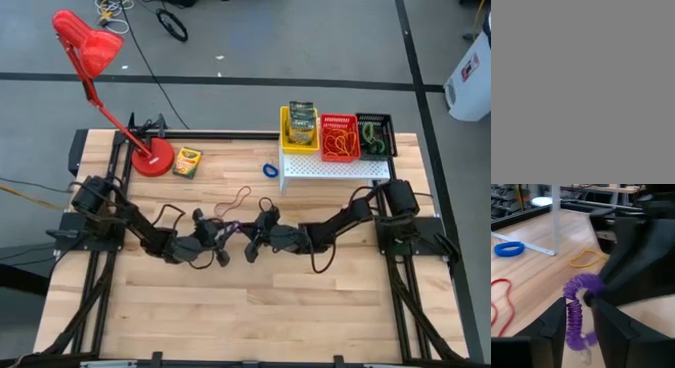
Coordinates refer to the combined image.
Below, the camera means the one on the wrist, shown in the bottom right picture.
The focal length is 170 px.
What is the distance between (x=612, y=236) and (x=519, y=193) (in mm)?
2817

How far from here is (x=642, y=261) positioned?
11.6 centimetres

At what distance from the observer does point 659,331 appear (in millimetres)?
186

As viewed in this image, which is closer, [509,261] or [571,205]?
[509,261]

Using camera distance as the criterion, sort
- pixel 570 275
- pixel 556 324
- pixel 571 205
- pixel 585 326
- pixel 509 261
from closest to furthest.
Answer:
pixel 556 324, pixel 585 326, pixel 570 275, pixel 509 261, pixel 571 205

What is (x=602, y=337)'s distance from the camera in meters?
0.09

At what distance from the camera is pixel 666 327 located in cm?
19.1

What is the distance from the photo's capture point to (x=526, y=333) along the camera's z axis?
6.0 cm

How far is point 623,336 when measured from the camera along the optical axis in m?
0.06

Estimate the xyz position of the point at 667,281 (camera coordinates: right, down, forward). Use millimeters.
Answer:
(60, 4, 124)

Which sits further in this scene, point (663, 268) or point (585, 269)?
point (585, 269)

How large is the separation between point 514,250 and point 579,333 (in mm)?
248

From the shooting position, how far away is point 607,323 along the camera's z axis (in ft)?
0.26

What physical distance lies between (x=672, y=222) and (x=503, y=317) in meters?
0.18

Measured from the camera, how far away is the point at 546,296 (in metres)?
0.22

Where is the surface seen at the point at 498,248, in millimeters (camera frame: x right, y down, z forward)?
(-163, -54, 306)

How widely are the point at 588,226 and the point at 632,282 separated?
0.38 meters
